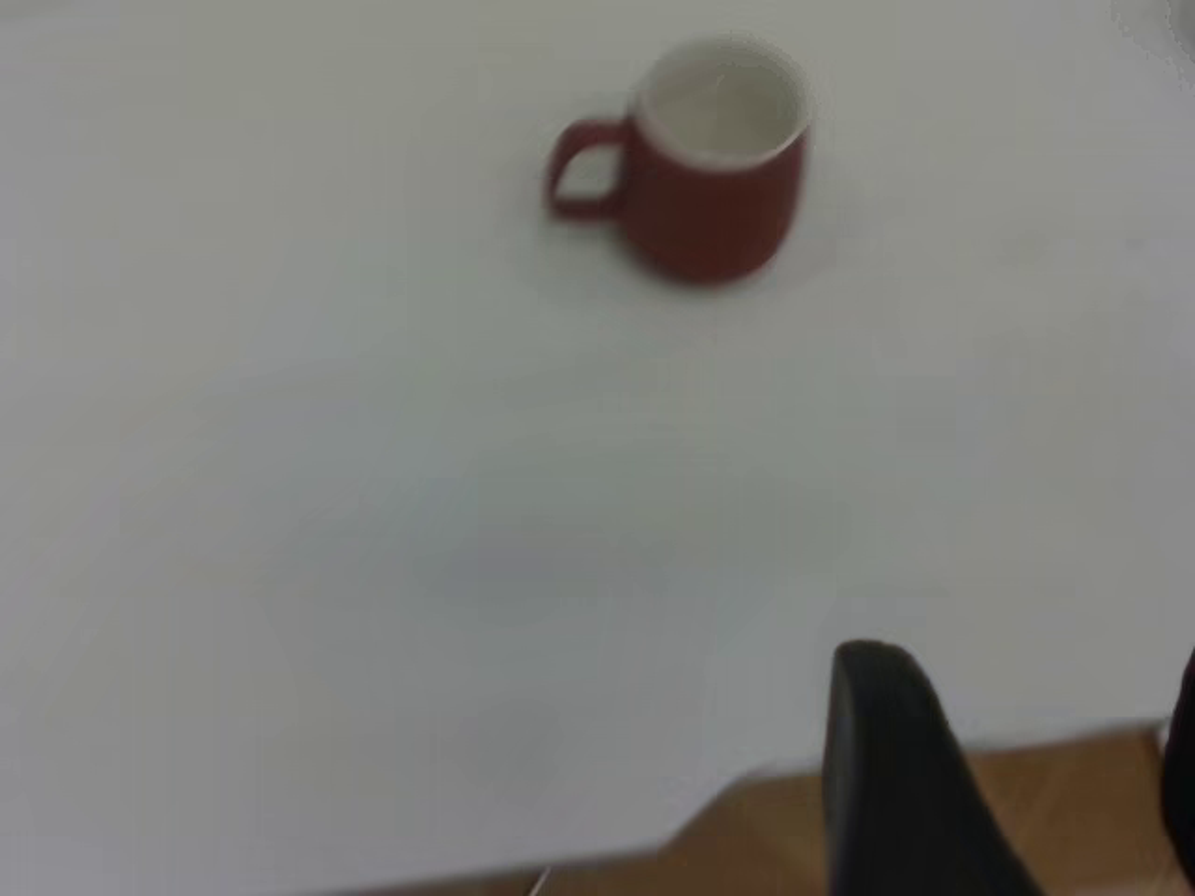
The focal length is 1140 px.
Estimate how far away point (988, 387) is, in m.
0.553
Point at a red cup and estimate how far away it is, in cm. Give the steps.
Location: (701, 167)
Opposite edges: (635, 255), (752, 42)
Span in the image = √((752 − 635)² + (255 − 42)²) = 243 px
True span ≈ 11.2 cm
Distance from the camera = focal length × true span ÷ span in the image = 1140 × 11.2 ÷ 243 = 52.5 cm
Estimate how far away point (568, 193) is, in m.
0.588
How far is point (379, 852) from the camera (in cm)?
43.9
